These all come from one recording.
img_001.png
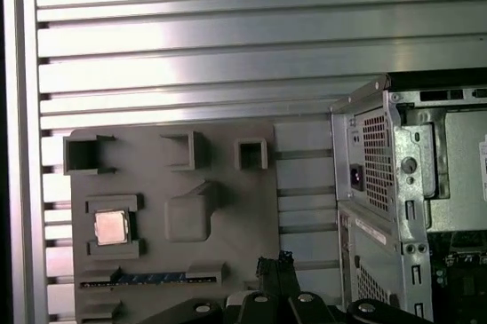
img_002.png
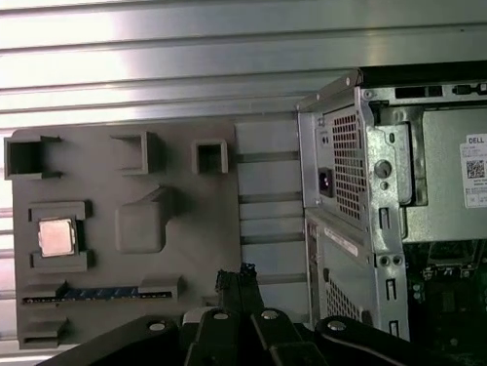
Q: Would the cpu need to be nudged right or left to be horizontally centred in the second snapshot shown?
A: Right.
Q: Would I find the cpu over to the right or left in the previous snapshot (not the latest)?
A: Left.
